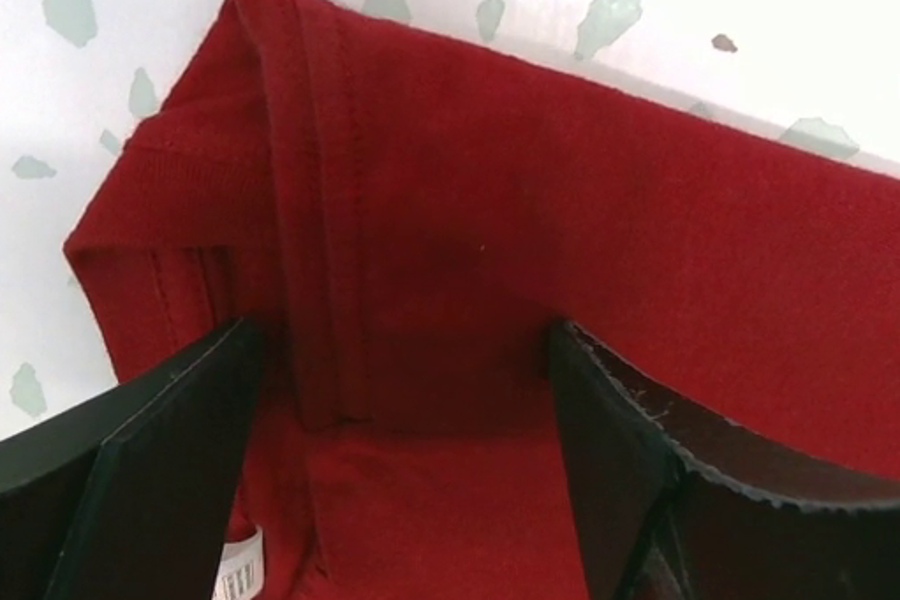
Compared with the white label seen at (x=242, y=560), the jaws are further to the right in the image.
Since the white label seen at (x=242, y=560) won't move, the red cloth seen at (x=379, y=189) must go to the left in the image to meet it.
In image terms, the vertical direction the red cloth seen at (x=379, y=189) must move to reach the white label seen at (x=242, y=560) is down.
